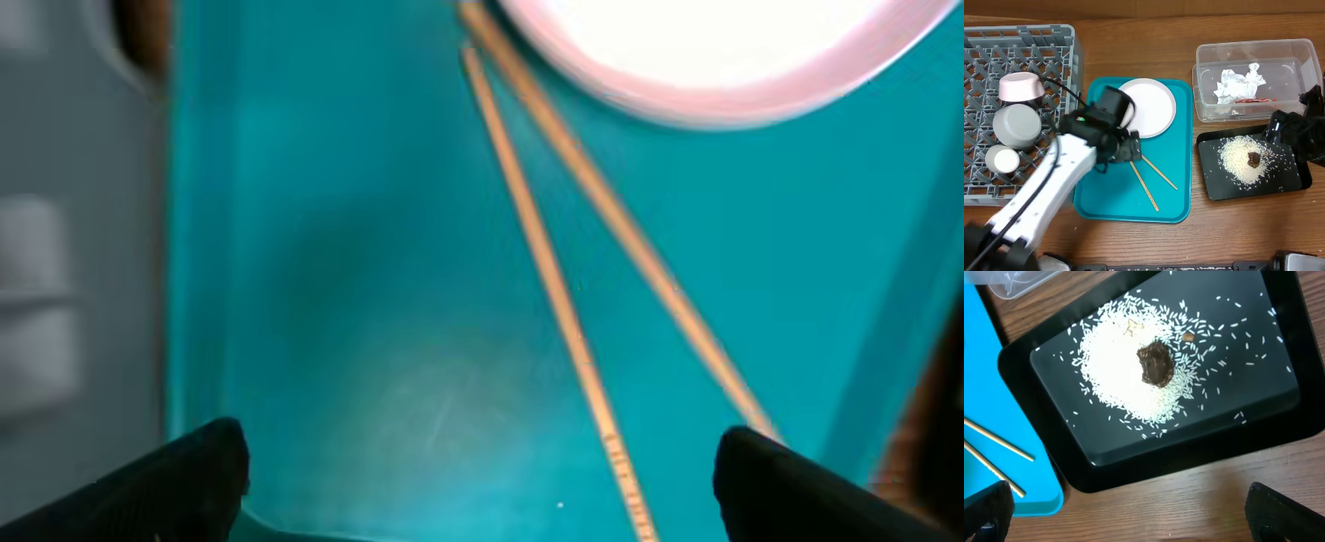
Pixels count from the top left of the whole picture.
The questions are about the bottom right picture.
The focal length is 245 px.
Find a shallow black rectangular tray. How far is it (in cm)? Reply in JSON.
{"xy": [1265, 414], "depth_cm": 24.2}
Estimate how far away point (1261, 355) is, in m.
0.222
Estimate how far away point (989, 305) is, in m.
0.279
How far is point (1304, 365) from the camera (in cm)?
20.7
